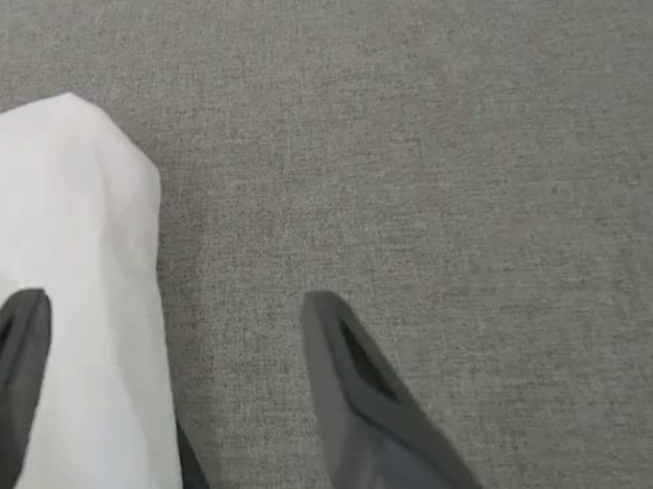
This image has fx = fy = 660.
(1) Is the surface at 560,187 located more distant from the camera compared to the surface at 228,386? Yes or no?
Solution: yes
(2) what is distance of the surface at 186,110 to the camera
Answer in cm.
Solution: 26.0
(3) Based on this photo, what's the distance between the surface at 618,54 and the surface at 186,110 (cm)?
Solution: 16.9
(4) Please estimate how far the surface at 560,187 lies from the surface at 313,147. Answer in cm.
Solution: 8.2
